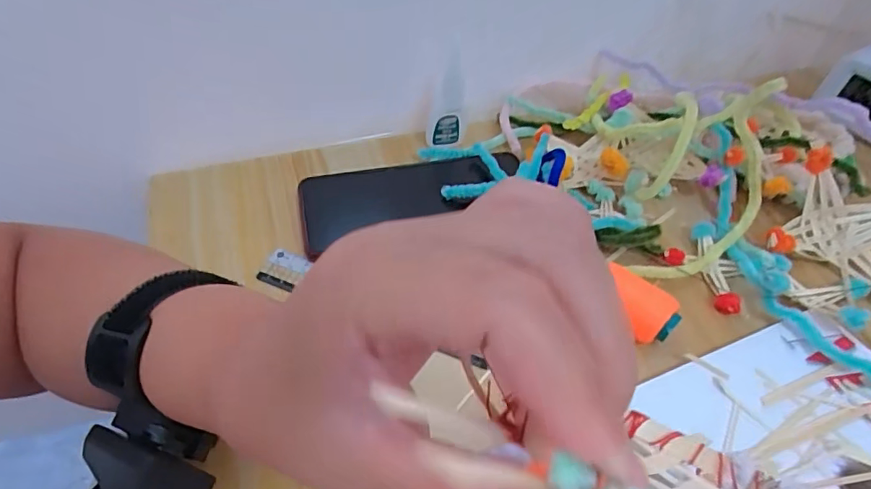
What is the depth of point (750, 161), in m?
0.32
